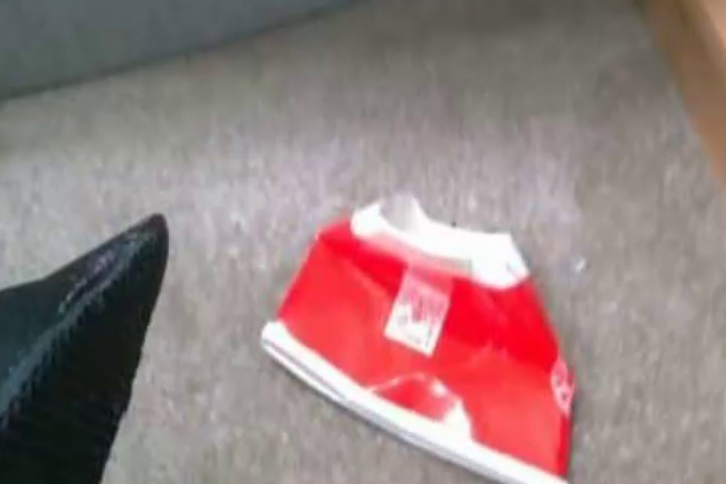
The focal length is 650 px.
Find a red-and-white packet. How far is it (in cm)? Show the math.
Location: (412, 321)
Endpoints: (307, 257), (571, 398)
Span in the image = √((571 - 307)² + (398 - 257)²) = 299 px
Real span ≈ 15.2 cm
Depth = focal length × real span / span in the image = 650 × 15.2 / 299 = 33.0 cm
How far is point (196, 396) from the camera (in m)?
0.36
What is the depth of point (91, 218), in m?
0.41
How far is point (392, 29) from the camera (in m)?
0.48
